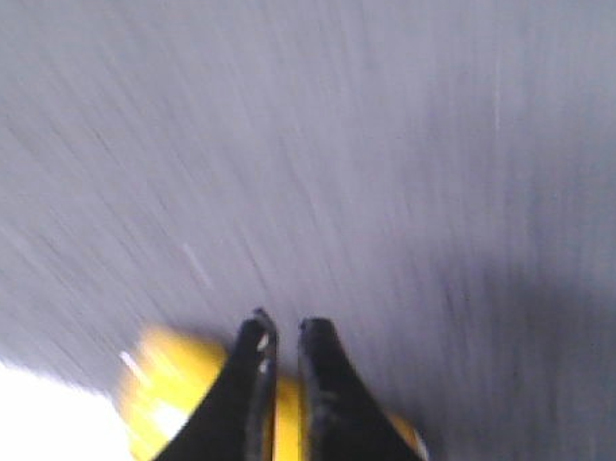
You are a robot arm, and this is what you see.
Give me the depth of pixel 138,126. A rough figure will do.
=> 10 inches, roughly.
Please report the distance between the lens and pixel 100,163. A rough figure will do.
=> Roughly 10 inches from the viewpoint.
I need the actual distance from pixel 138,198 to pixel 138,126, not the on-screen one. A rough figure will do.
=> Best guess: 1 inch.
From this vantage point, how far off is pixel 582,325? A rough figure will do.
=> 10 inches or so.
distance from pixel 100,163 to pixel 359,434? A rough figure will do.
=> roughly 8 inches
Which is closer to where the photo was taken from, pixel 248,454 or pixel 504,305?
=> Pixel 248,454 is closest.
